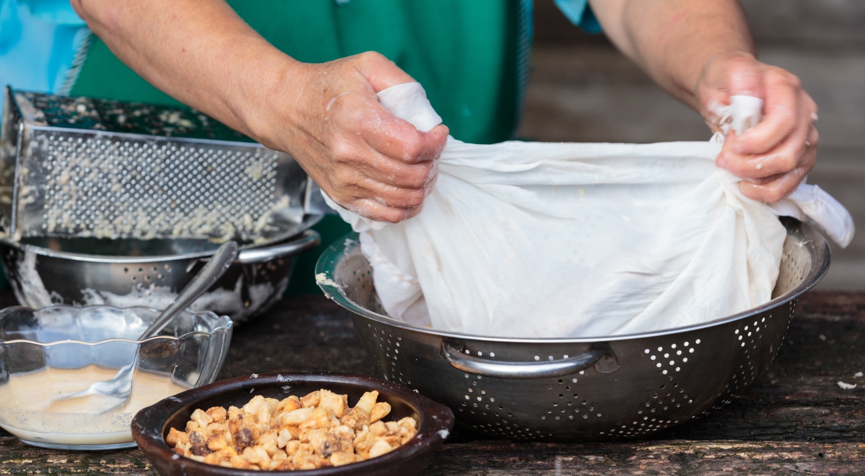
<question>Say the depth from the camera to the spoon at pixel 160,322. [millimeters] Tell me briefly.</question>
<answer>664 millimetres from the camera.</answer>
